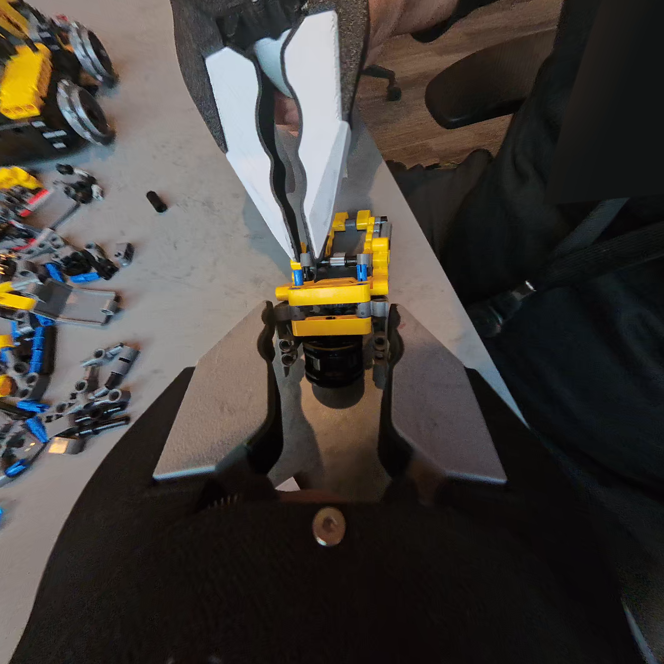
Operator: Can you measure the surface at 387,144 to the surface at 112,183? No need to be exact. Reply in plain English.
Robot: Around 48 inches, point to point.
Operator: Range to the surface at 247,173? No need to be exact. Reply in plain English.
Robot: Its depth is about 6 inches.
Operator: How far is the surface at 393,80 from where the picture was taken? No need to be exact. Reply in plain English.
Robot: The surface at 393,80 sits about 47 inches away.
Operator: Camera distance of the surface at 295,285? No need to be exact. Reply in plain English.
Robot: Somewhere near 6 inches.
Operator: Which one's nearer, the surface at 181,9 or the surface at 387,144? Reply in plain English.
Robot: The surface at 181,9, I think.
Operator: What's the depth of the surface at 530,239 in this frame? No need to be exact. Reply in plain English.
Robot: Somewhere near 7 inches.
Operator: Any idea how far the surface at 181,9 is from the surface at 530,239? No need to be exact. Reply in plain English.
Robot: Straight line: 9 inches.
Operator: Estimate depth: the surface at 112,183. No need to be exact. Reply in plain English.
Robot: It's roughly 9 inches from the lens.
